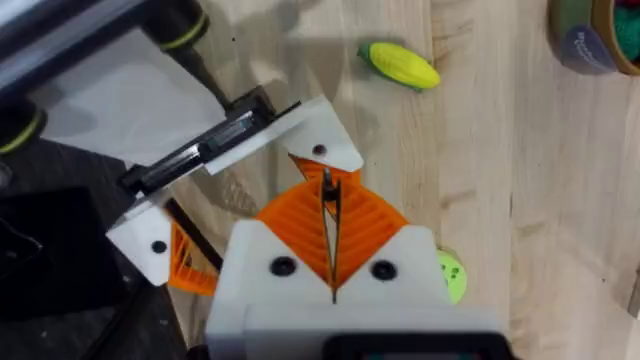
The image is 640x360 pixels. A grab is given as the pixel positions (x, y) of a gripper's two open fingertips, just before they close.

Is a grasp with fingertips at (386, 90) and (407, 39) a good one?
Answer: Yes

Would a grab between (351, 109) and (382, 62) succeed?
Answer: No

